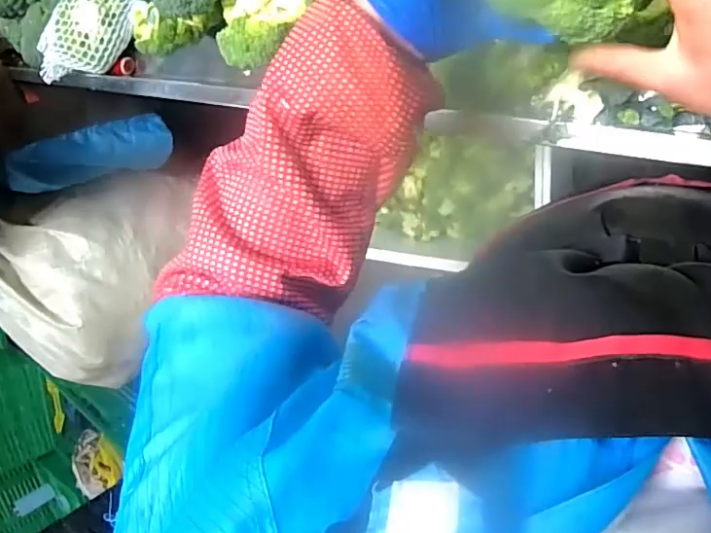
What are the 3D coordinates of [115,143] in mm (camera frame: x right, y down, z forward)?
(-489, -218, 1113)

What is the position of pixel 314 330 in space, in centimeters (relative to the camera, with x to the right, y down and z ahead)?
(-2.3, 3.5, 32.6)

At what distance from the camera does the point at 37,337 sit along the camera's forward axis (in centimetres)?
113.5

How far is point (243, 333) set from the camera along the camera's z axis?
0.292 metres

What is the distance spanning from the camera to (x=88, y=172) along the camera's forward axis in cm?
112.9

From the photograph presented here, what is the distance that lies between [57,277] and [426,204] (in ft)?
2.687

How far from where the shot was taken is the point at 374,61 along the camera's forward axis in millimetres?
306

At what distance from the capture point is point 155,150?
3.894 feet

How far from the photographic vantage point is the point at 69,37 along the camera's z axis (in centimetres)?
72.4

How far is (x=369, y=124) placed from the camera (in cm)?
32.0

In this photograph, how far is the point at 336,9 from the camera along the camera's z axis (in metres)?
0.311

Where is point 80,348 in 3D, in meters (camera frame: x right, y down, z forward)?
(-0.567, 0.184, 1.123)

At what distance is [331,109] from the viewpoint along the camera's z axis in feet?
1.046
